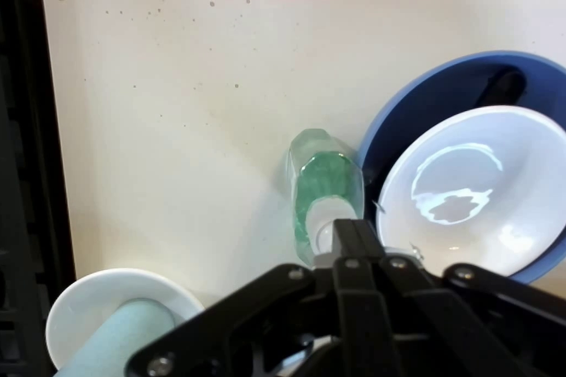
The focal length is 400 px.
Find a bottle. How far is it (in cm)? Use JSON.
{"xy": [330, 175], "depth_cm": 22.9}
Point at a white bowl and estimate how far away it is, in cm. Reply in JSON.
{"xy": [480, 186], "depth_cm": 29.8}
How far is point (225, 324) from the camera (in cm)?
9.8
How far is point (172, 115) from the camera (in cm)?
31.2
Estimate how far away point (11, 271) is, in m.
0.315
